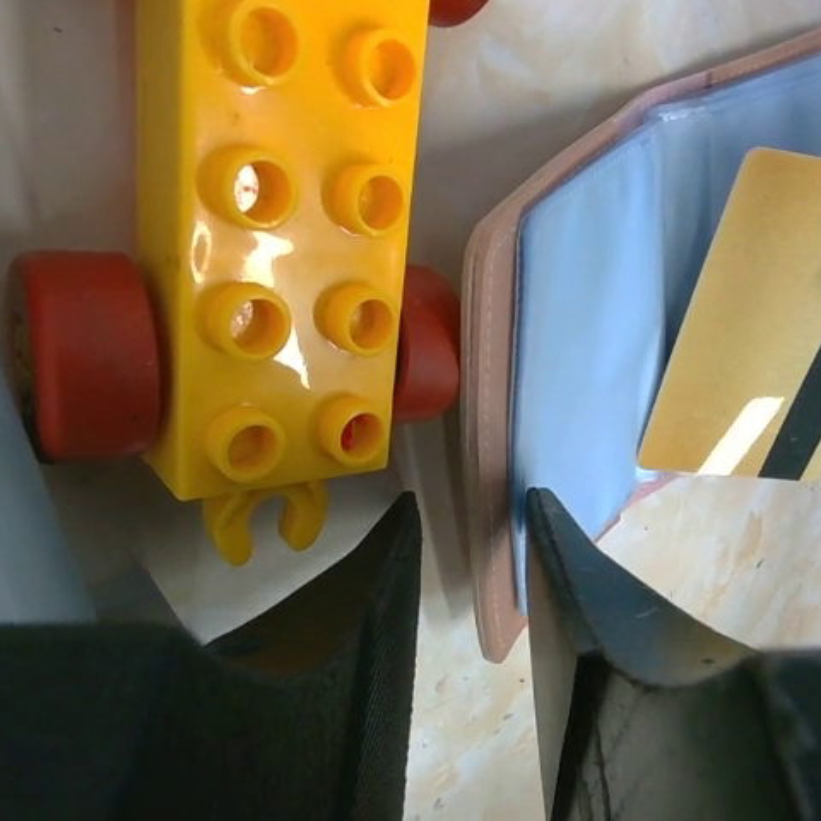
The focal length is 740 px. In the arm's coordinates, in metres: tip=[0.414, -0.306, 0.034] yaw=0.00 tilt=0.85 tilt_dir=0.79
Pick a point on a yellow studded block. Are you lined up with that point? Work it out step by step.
Yellow studded block: at (276, 77)
Where the gripper would land if lowered vertically: (477, 506)
Gap right in the image ≈ -0.047 m
Gap up in the image ≈ 0.074 m
Image right, in the arm's axes = (cos(yaw), sin(yaw)) = (cos(0.00), sin(0.00)) = (1.000, 0.000)
Image up, in the arm's axes = (-sin(yaw), cos(yaw)) = (0.000, 1.000)
Move = gap right × image right + gap up × image up = -0.047 × (1.000, 0.000) + 0.074 × (0.000, 1.000) = (-0.047, 0.074) m
Goal = tip + move = (0.414, -0.306) + (-0.047, 0.074) = (0.367, -0.232) m
Length of the move = √((-0.047)² + 0.074²) = 0.088 m
Lined up (within 0.02 m)? 0.088 ≥ 0.02, so no
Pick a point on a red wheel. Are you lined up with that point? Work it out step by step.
Red wheel: at (84, 332)
Where the gripper would land if lowered vertically: (477, 506)
Gap right in the image ≈ -0.069 m
Gap up in the image ≈ 0.047 m
Image right, in the arm's axes = (cos(yaw), sin(yaw)) = (cos(0.00), sin(0.00)) = (1.000, 0.000)
Image up, in the arm's axes = (-sin(yaw), cos(yaw)) = (0.000, 1.000)
Move = gap right × image right + gap up × image up = -0.069 × (1.000, 0.000) + 0.047 × (0.000, 1.000) = (-0.069, 0.047) m
Goal = tip + move = (0.414, -0.306) + (-0.069, 0.047) = (0.345, -0.259) m
Length of the move = √((-0.069)² + 0.047²) = 0.083 m
Lined up (within 0.02 m)? 0.083 ≥ 0.02, so no
